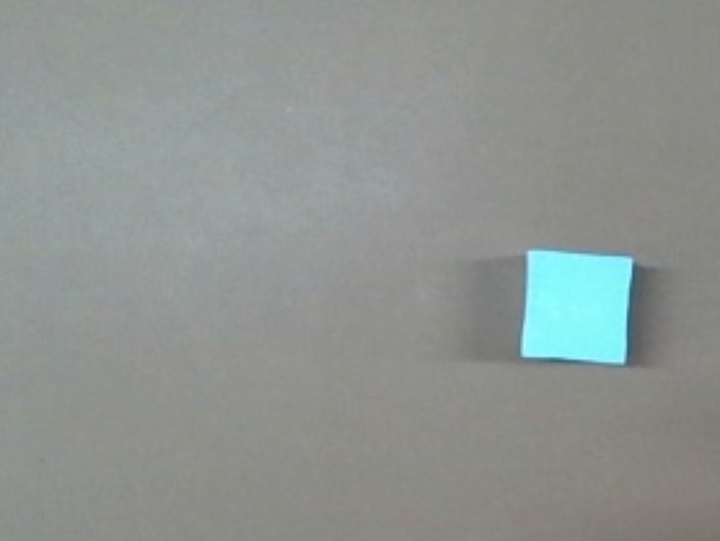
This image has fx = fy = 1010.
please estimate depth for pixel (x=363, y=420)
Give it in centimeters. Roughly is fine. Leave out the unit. 63
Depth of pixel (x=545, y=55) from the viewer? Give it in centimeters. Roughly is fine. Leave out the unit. 62
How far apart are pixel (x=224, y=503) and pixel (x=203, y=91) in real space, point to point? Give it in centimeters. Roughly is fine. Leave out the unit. 26
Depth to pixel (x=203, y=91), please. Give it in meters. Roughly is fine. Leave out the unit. 0.65
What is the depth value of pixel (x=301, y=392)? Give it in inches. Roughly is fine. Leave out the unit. 25
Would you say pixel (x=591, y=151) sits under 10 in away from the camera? no
